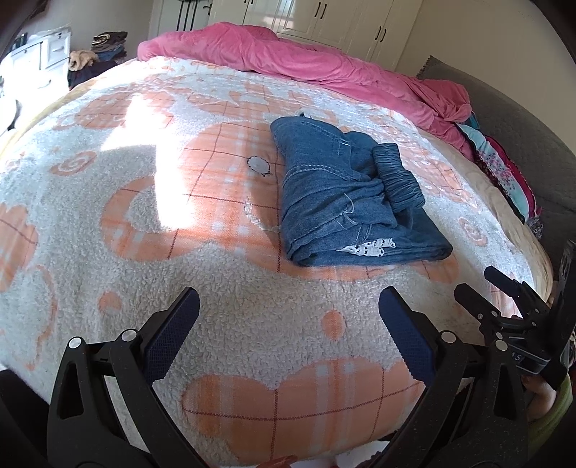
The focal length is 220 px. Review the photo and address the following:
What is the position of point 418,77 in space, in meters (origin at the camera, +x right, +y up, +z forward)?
(1.311, 1.520, 1.541)

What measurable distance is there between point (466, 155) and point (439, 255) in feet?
3.547

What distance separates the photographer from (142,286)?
0.114 m

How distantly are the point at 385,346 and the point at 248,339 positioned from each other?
0.096m

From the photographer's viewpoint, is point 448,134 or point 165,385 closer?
point 165,385

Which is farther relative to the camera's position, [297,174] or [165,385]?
[297,174]

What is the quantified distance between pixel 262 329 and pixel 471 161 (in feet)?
4.241

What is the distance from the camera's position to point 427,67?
55.84 inches

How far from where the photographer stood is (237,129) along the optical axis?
0.893ft

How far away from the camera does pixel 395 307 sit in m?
0.090

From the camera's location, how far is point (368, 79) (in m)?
0.694

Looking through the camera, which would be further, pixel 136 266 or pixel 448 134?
pixel 448 134

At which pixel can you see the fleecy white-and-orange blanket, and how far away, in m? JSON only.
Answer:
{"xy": [223, 317], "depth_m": 0.121}

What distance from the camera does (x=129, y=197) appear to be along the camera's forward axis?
6.02 inches

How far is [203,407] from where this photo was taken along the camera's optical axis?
0.087 metres

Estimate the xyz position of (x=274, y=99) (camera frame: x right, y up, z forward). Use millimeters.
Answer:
(-28, 275, 410)

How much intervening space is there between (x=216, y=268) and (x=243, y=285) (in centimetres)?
2.2

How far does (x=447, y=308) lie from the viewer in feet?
0.534
